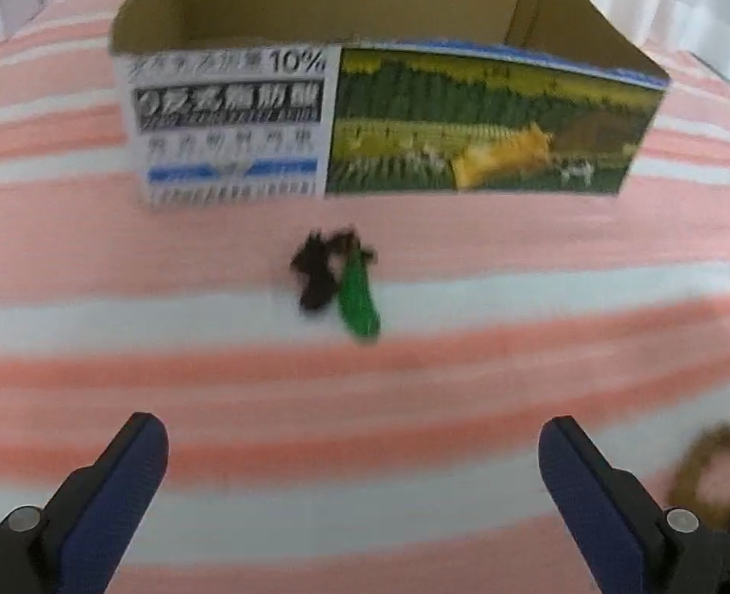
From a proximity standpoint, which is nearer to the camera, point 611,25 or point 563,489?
point 563,489

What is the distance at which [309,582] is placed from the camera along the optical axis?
12.3cm

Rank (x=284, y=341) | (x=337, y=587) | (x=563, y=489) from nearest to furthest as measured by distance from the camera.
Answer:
(x=563, y=489) < (x=337, y=587) < (x=284, y=341)

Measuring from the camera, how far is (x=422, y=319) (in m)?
0.190

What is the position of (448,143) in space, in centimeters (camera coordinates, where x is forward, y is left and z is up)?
(21.4, -4.0, 7.2)

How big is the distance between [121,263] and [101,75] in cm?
20.5

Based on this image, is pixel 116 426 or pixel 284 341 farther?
pixel 284 341

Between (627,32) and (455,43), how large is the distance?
0.575 m

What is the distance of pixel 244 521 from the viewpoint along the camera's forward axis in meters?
0.132

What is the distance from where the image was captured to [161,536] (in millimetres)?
124

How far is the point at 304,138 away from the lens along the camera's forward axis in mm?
197

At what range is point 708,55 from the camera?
621 millimetres

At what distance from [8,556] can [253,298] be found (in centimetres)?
14.1

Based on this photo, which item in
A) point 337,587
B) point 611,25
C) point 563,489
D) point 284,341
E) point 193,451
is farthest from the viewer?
point 611,25

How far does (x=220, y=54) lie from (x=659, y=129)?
390mm

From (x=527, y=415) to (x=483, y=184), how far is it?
0.126 meters

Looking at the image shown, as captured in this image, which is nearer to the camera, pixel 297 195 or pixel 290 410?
pixel 290 410

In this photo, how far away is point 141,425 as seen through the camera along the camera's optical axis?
95 millimetres

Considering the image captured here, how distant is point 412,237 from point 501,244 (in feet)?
0.147

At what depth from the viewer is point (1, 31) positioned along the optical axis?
32.6 cm

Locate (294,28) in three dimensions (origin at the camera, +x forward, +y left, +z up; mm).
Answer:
(329, 55, 211)

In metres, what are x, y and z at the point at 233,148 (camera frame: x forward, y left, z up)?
(0.193, 0.057, 0.064)

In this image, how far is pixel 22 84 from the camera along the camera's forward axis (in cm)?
27.8
